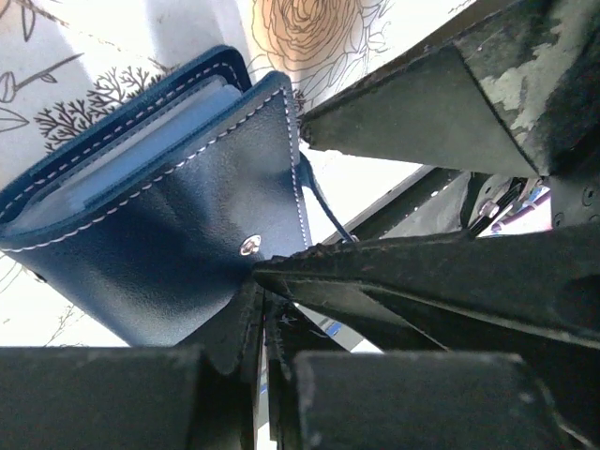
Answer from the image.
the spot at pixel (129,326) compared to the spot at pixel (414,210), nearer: the spot at pixel (129,326)
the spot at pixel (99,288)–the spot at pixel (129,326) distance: 0.022 m
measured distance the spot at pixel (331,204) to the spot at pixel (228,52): 0.092 m
